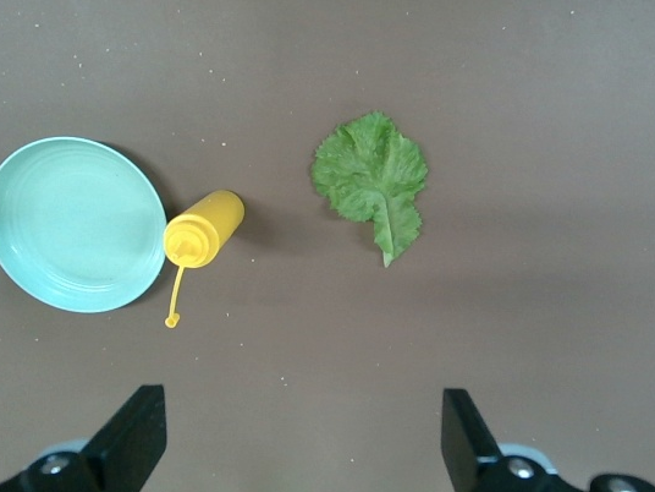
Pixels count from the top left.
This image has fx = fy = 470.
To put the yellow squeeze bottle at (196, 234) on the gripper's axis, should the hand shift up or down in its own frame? Up
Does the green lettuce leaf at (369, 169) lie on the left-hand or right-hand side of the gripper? Right
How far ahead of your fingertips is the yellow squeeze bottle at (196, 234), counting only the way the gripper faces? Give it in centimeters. About 22.9 cm
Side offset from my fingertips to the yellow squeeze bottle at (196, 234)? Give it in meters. 0.104 m to the left
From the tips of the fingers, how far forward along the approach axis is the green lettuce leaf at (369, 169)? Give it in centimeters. About 36.7 cm
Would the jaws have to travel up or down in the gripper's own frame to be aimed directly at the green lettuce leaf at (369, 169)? Up
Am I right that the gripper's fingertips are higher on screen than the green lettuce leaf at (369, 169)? No
